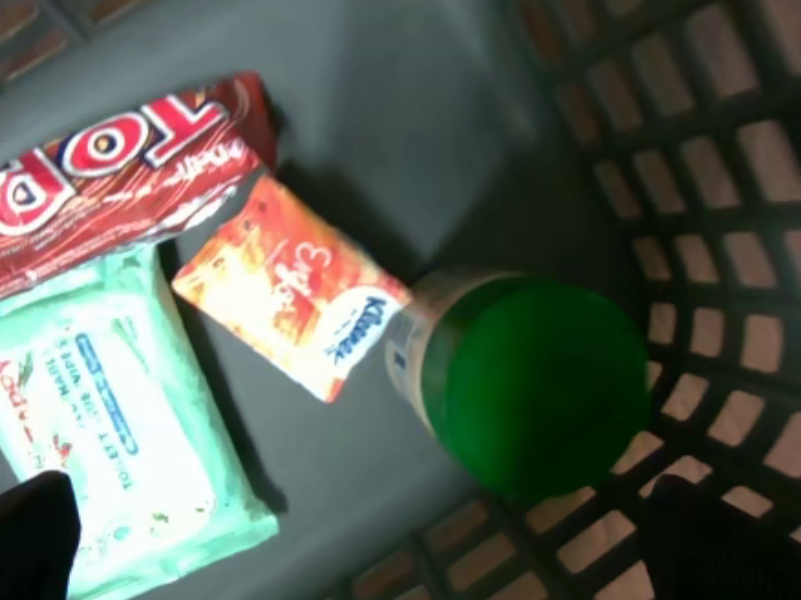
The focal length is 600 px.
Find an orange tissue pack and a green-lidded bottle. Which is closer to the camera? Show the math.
Orange tissue pack: pixel (288, 288), depth ≈ 21.4 cm
Green-lidded bottle: pixel (534, 379), depth ≈ 17.3 cm
Compare the depths: 17.3 < 21.4
Closer to the camera: green-lidded bottle
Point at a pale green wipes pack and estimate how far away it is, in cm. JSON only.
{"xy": [114, 423], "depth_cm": 22.0}
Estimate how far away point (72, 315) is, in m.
0.214
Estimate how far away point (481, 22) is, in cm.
23.4
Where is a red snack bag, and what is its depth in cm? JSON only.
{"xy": [22, 205], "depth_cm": 20.1}
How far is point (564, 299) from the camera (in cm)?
17.3
